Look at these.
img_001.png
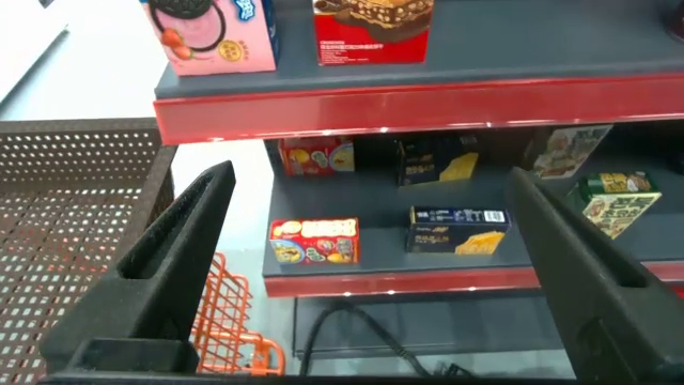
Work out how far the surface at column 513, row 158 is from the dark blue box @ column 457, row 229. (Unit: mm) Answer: 308 mm
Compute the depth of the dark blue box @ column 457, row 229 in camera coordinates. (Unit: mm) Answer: 634 mm
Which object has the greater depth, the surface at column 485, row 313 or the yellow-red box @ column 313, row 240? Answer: the surface at column 485, row 313
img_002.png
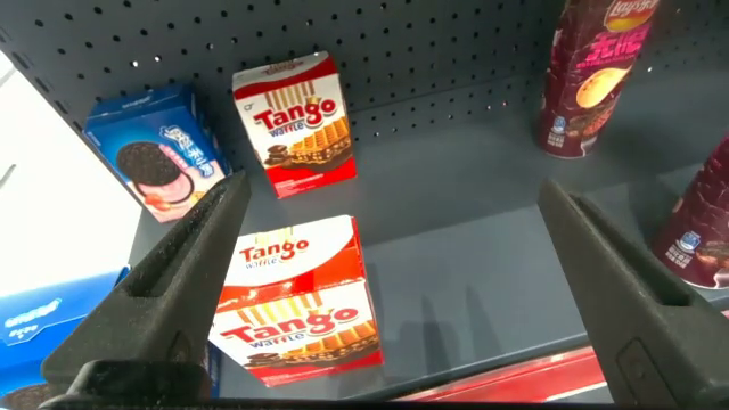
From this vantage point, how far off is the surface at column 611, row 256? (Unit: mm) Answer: 85 mm
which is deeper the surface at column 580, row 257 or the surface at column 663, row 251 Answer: the surface at column 663, row 251
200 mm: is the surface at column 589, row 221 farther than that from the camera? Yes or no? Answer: no
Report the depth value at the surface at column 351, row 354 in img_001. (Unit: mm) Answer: 1062 mm
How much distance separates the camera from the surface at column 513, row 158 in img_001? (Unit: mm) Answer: 823 mm
